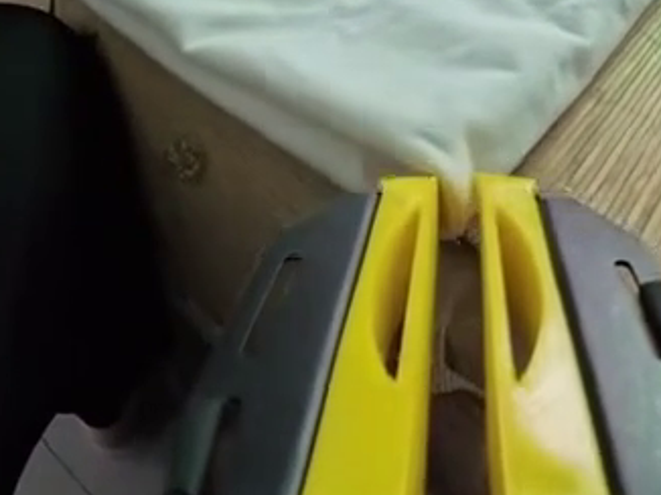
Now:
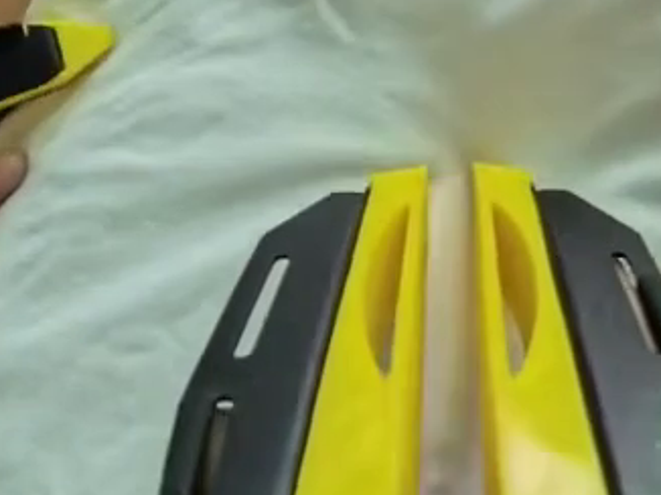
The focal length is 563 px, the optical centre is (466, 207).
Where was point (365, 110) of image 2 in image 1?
out of view
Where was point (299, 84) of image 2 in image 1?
out of view
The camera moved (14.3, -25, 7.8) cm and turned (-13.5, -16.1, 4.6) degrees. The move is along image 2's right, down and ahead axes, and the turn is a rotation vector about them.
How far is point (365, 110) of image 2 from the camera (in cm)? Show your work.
In image 1: out of view, so can't triangulate
Estimated depth ≈ 17.9 cm
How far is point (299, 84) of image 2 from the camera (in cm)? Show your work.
In image 1: out of view, so can't triangulate
Estimated depth ≈ 18.5 cm
